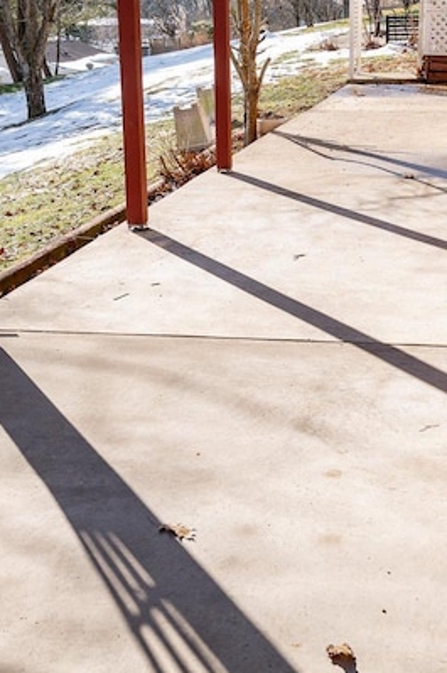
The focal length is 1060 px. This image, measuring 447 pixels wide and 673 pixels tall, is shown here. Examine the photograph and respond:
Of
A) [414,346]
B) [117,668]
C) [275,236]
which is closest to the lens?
[117,668]

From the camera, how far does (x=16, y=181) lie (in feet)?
43.1

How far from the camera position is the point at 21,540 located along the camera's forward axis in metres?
2.92

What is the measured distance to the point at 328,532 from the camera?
2849 millimetres

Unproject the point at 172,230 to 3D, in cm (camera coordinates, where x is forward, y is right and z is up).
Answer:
(619, -29, 62)

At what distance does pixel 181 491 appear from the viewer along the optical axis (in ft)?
10.3

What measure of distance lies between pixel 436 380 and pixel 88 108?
53.0ft

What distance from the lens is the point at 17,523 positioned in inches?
118

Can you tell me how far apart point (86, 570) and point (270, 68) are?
16.2m

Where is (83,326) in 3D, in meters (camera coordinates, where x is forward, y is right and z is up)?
(4.57, -0.58, 0.05)

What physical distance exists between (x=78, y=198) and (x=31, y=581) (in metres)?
7.97

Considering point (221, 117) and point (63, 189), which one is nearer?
point (221, 117)

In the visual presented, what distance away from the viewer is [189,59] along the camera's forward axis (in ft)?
79.0

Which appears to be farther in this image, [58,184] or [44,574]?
[58,184]

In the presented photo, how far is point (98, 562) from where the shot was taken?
2.80 meters

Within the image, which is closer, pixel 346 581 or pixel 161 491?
pixel 346 581

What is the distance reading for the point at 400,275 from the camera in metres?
5.17

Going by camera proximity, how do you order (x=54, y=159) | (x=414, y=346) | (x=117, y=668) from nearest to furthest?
(x=117, y=668) < (x=414, y=346) < (x=54, y=159)

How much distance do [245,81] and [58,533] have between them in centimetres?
819

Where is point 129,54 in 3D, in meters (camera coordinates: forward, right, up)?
(5.74, -0.50, 1.51)

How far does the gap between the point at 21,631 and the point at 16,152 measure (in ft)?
45.8

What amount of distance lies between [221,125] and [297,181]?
2.61 feet

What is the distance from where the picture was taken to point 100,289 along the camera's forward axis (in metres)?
5.09
